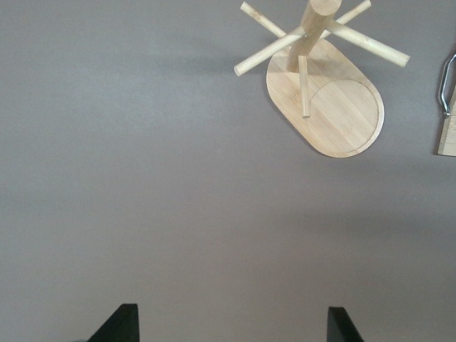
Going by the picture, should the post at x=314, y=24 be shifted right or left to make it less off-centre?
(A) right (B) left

(B) left

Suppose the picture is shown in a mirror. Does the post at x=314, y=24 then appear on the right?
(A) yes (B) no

(B) no

